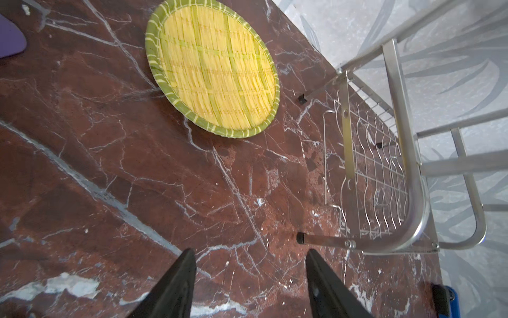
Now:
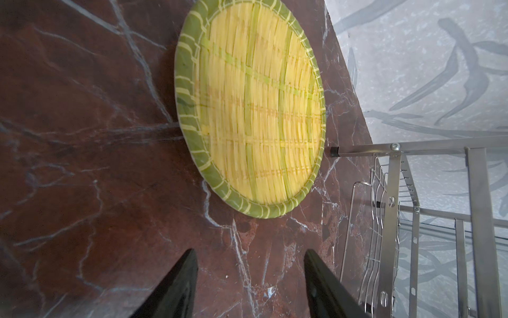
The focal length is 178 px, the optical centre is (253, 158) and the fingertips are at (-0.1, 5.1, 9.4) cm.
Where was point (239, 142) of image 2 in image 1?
[202, 93]
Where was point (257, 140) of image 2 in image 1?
[218, 92]
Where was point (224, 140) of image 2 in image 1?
[189, 91]
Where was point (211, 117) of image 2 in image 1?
[176, 77]
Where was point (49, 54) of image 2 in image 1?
[87, 62]
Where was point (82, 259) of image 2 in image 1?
[120, 159]
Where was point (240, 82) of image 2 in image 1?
[195, 56]
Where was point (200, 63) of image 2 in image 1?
[162, 48]
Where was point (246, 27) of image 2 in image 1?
[190, 21]
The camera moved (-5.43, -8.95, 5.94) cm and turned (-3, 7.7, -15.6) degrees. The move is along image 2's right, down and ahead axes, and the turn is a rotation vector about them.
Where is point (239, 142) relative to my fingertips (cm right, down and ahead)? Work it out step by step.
In image 1: (202, 93)
Lens distortion: small
Without the rotation = (202, 93) rotated by (3, -7.7, 15.6) degrees = (196, 64)
Shift in y = 64 − 142 = -78 px
Pixels from centre = 64 − 158 = -94 px
Depth = (focal length × move down − pixels from centre × move ahead) / shift = (178 × (-8.95) − (-94) × 5.94) / (-78) = (-1593.1 − (-558.36)) / (-78) = -1034.74 / (-78) = 13.3 cm
Right of the camera = (x − centre x) × depth / focal length = (239 − 253) × 13.3 / 178 = -1.0 cm
Down from the camera = (y − centre y) × depth / focal length = (142 − 158) × 13.3 / 178 = -1.2 cm
Offset = (right, down, depth) − fingertips = (-1.0, -1.2, 13.3) − (-0.1, 5.1, 9.4) = (-0.9, -6.3, 3.9) cm
Would the fingertips close on that exact spot? no
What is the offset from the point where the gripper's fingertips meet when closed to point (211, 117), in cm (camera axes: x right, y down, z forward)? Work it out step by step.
In image 1: (176, 77)
Lens distortion: small, but non-square pixels can throw off triangulation
Estimated depth ≈ 12.0 cm
Right of the camera ≈ -2.8 cm
Down from the camera ≈ -2.6 cm
Offset = (right, down, depth) − fingertips = (-2.8, -2.6, 12.0) − (-0.1, 5.1, 9.4) = (-2.7, -7.7, 2.6) cm
Would the fingertips close on that exact spot? no
